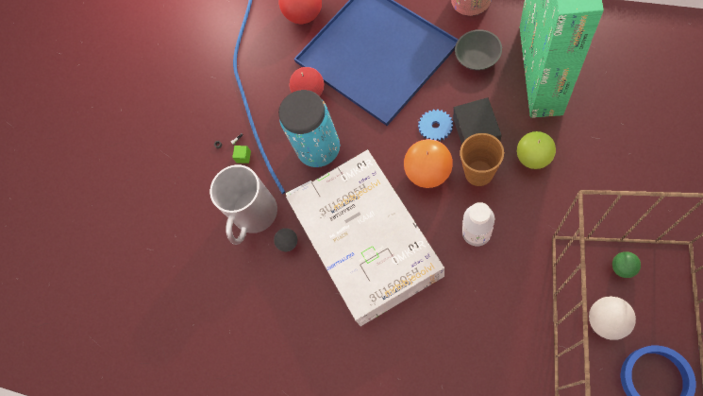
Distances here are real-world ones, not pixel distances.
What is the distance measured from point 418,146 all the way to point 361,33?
301 millimetres

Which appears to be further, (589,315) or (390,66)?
(390,66)

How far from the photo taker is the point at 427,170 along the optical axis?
0.948 metres

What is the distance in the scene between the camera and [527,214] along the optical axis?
0.968 m

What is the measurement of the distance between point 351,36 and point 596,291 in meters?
0.634

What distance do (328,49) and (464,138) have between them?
33.2 centimetres

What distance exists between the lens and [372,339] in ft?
3.061

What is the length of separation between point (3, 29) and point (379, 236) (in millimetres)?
972

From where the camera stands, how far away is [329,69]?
44.10 inches

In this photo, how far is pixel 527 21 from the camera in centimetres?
101.1

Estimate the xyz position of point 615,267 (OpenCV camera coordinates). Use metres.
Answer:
(0.400, 0.106, 0.891)

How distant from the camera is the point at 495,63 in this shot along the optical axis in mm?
1075

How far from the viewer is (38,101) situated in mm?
1202

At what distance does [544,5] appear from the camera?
85.6cm

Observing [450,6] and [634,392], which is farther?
[450,6]

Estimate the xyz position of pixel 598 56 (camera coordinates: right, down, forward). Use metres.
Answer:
(0.437, -0.250, 1.049)
